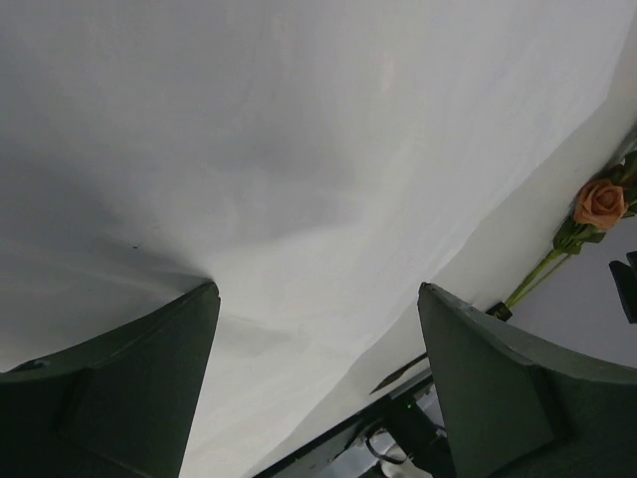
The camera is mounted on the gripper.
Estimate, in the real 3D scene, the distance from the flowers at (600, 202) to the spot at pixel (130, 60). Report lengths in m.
About 0.493 metres, straight-line.
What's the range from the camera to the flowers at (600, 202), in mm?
Its depth is about 429 millimetres.
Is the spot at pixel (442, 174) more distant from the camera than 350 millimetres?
No.
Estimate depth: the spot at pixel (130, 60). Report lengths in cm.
It's 8.3 centimetres away.
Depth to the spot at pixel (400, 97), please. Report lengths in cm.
Close to 14.4 centimetres.
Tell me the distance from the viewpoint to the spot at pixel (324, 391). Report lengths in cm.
The camera is 33.8 centimetres from the spot at pixel (324, 391).
